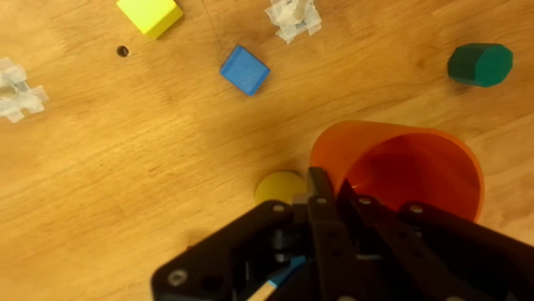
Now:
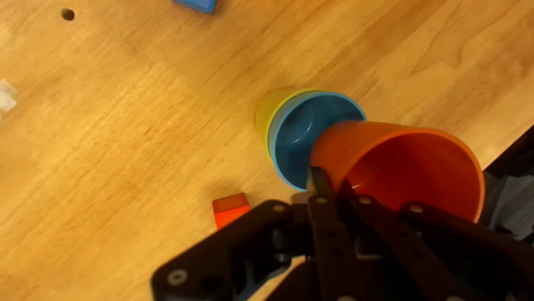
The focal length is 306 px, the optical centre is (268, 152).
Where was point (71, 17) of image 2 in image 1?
[125, 55]
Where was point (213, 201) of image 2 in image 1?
[188, 247]
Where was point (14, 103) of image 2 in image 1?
[42, 108]
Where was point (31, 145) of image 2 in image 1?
[41, 148]
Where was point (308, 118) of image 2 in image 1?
hidden
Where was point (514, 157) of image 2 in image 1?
hidden
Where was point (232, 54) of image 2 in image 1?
[255, 129]
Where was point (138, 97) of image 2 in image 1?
[156, 138]
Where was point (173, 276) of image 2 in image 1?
on the gripper
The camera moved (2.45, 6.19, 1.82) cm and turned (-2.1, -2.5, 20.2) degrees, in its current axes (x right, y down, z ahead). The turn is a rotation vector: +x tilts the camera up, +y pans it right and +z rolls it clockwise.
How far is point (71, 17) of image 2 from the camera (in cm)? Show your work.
Same point in image 1: (125, 55)
Lens distortion: small
With the camera's turn undone = (125, 55) rotated by (2.1, 2.5, -20.2) degrees = (113, 98)
Shift in y = 98 - 17 = 81 px
Pixels from centre = 98 - 152 = -54 px
Depth = (focal length * move down - pixels from centre * move ahead) / shift = (306 * 6.19 - (-54) * 1.82) / 81 = (1894.14 - (-98.28)) / 81 = 1992.42 / 81 = 24.6 cm
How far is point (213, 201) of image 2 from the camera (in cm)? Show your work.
Same point in image 1: (188, 247)
Lens distortion: small
With the camera's turn undone = (188, 247) rotated by (2.1, 2.5, -20.2) degrees = (238, 253)
Shift in y = 253 - 201 = 52 px
Pixels from centre = 253 - 152 = 101 px
Depth = (focal length * move down - pixels from centre * move ahead) / shift = (306 * 6.19 - 101 * 1.82) / 52 = (1894.14 - 183.82) / 52 = 1710.32 / 52 = 32.9 cm
